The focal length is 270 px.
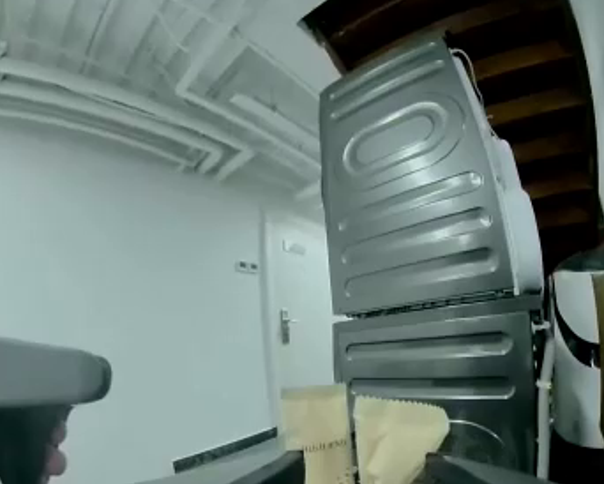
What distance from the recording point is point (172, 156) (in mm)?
1988

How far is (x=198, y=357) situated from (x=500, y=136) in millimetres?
2498

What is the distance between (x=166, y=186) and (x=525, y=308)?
88.20 inches

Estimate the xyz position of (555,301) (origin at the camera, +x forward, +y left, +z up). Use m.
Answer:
(0.876, -1.161, -0.203)

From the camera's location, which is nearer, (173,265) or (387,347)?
(387,347)

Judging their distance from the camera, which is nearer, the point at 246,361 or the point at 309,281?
the point at 246,361

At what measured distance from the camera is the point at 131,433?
1.328 metres

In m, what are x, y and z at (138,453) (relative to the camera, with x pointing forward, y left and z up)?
(1.296, 1.143, -1.240)

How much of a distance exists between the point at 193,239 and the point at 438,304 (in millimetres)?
1907

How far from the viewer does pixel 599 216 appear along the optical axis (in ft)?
4.109

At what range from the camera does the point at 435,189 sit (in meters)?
0.585

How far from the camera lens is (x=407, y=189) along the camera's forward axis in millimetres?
639

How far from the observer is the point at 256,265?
2.359 metres

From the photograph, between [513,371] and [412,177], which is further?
[412,177]

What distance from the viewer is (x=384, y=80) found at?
78.1 cm

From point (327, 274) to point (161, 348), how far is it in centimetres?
178.0

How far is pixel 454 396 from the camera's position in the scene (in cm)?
42.9
